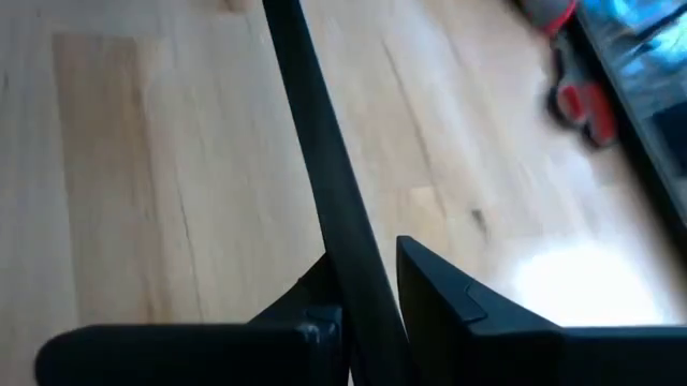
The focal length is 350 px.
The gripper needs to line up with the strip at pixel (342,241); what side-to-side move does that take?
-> 1.0 centimetres left
